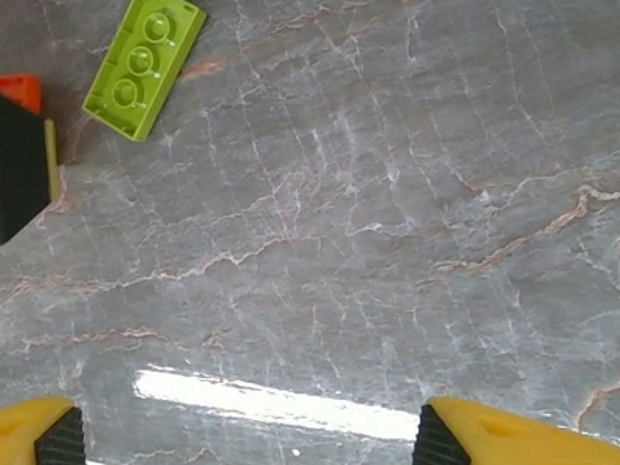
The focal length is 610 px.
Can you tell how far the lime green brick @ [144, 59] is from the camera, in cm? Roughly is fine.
Approximately 26 cm
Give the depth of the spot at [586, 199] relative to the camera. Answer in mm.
Approximately 229 mm
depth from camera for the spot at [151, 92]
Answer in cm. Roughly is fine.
Approximately 26 cm
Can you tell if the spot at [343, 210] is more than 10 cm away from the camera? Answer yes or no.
Yes
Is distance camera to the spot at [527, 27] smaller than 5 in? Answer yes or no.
No
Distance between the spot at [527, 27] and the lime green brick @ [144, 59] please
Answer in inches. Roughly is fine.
Approximately 6 in
